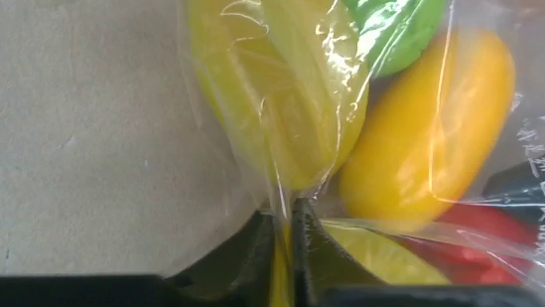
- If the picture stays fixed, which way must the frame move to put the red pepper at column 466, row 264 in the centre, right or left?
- right
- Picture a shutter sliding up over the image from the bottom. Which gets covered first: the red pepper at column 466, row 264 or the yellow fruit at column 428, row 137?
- the red pepper
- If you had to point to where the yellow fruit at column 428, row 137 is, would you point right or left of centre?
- right
